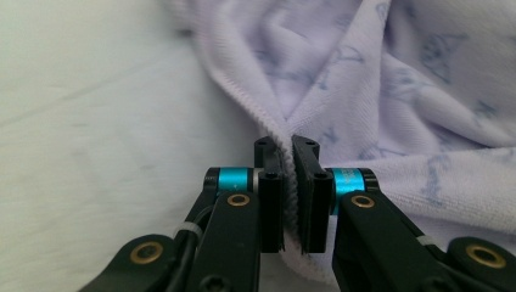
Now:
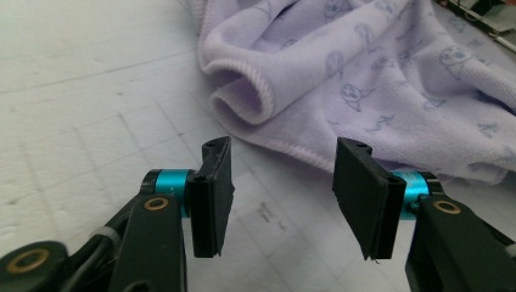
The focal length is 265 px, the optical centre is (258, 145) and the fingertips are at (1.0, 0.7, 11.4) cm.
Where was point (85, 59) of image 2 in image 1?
[42, 86]
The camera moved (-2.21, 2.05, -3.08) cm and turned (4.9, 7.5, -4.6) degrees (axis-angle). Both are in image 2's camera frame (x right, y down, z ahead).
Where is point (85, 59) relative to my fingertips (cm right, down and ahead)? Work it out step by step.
Same point in image 1: (42, 86)
Lens distortion: small
Corrected for the turn = (42, 86) rotated by (-4.9, -7.5, 4.6) degrees = (-12, 83)
Parallax in x = -12 − 85 = -97 px
Pixels from centre = -12 − 258 = -270 px
Depth = (focal length × move right − pixels from centre × move ahead) ÷ parallax = (265 × (-2.21) − (-270) × (-3.08)) ÷ (-97) = (-585.65 − 831.6) ÷ (-97) = -1417.25 ÷ (-97) = 14.6 cm
Right of the camera = (x − centre x) × depth ÷ focal length = (85 − 258) × 14.6 ÷ 265 = -9.5 cm
Down from the camera = (y − centre y) × depth ÷ focal length = (59 − 145) × 14.6 ÷ 265 = -4.7 cm
Offset = (right, down, depth) − fingertips = (-9.5, -4.7, 14.6) − (1.0, 0.7, 11.4) = (-10.5, -5.4, 3.2) cm
Between the fingers? no
